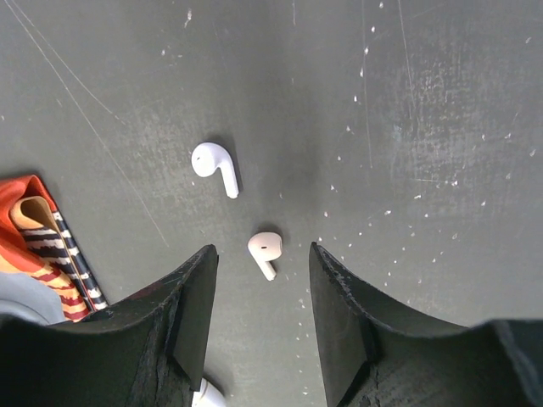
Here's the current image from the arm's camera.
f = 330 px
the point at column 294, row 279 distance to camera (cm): 19.3
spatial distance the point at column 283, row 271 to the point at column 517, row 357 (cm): 16.3
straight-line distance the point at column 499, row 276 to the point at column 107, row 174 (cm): 21.8
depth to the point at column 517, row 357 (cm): 3.2
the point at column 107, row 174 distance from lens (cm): 18.2
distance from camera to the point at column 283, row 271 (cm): 19.2
